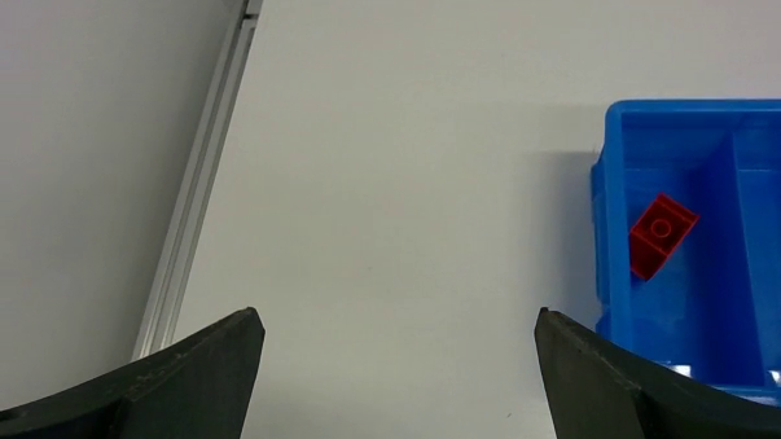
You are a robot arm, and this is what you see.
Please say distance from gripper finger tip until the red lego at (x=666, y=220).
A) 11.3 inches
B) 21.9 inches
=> A
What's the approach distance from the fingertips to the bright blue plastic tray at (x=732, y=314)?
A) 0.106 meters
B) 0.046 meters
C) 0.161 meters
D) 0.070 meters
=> A
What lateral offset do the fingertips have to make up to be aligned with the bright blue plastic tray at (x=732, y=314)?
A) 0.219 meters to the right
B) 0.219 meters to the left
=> A
